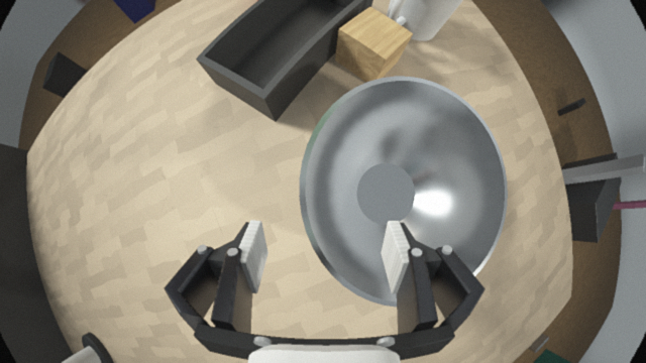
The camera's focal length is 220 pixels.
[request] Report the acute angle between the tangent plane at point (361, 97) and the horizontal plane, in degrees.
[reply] 86
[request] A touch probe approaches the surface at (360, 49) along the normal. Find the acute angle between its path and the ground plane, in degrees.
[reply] 1
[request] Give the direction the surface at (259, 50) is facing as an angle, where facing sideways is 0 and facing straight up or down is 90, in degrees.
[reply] 90
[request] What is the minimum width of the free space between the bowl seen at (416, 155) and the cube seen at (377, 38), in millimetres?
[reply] 41
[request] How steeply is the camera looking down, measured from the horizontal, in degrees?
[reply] 84
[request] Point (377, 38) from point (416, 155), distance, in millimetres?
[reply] 122
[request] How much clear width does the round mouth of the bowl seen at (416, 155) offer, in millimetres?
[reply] 154
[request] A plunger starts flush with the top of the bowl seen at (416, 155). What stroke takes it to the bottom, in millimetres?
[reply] 84
